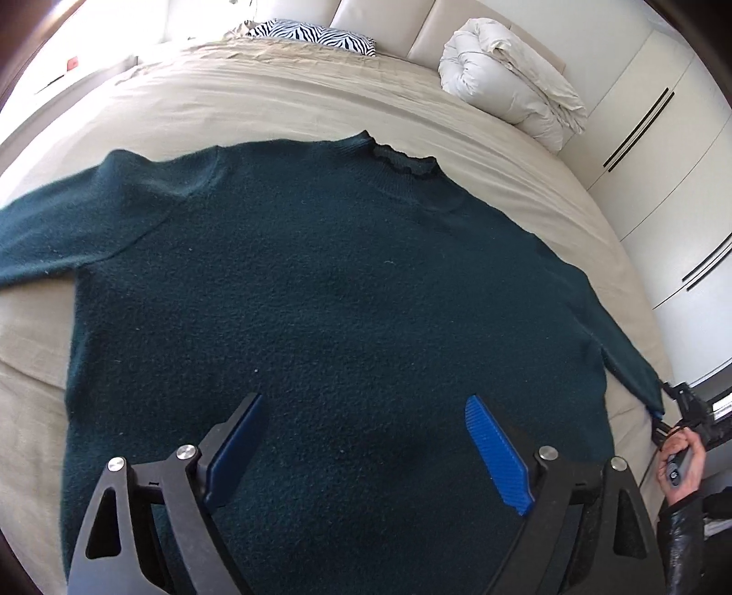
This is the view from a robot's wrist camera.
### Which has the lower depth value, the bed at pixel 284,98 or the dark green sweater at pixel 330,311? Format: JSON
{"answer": "dark green sweater"}

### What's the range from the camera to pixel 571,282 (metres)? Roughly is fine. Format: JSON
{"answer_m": 0.31}

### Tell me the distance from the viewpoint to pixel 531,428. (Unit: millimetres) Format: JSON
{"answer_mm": 182}

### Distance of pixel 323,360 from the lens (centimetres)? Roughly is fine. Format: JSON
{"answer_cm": 16}

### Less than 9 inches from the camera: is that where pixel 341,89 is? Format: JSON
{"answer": false}

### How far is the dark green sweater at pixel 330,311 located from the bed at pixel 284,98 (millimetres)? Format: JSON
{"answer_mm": 388}

